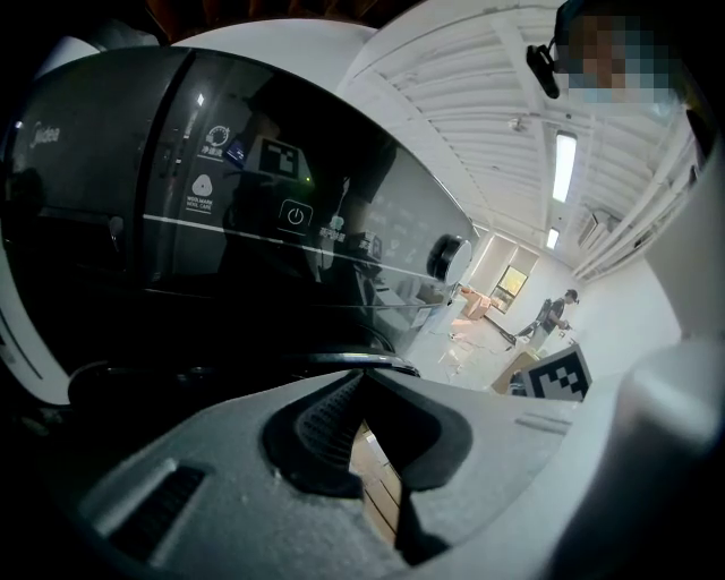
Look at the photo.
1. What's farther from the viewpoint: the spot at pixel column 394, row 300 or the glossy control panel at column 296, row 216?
The spot at pixel column 394, row 300
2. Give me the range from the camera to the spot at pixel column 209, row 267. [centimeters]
Approximately 9.2 centimeters
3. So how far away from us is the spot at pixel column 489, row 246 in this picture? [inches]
Approximately 190.9 inches
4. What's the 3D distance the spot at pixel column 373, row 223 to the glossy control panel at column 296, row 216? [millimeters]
Approximately 55 millimeters
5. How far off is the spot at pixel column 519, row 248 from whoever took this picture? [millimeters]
Approximately 4250 millimeters
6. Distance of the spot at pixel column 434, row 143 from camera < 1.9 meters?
No
